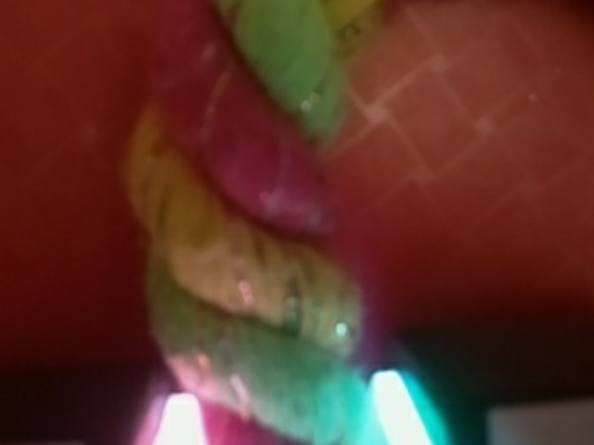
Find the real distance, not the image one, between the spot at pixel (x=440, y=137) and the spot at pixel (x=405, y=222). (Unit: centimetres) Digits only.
0.9
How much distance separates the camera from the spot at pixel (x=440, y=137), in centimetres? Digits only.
5.7
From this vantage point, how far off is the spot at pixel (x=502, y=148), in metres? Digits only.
0.057
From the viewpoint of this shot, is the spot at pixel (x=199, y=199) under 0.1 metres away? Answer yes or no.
Yes
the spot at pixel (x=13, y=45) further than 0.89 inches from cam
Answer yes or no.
Yes
